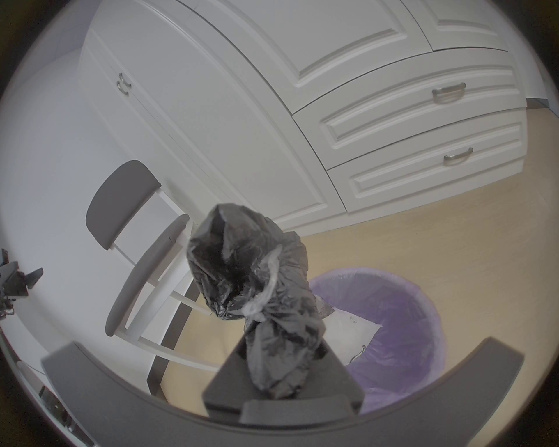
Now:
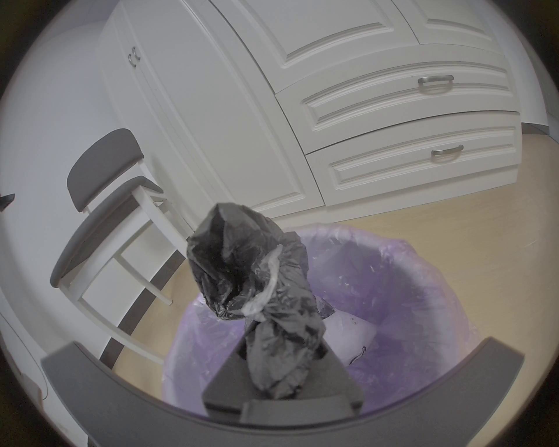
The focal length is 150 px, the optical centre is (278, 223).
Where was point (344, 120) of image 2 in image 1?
[363, 136]
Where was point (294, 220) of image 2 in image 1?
[318, 226]
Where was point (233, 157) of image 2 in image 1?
[255, 176]
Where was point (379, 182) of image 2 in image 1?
[396, 188]
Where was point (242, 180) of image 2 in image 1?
[265, 196]
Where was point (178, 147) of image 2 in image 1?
[194, 171]
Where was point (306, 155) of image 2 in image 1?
[327, 171]
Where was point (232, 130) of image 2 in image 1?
[250, 152]
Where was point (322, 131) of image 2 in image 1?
[341, 148]
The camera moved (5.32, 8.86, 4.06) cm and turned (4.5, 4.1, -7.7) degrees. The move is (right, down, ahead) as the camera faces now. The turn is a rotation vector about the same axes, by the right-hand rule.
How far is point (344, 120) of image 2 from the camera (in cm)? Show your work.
Same point in image 1: (363, 136)
Lens distortion: too large to triangulate
Depth ≈ 30.7 cm
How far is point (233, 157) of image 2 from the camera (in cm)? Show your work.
Same point in image 1: (255, 176)
Lens distortion: too large to triangulate
Depth ≈ 47.6 cm
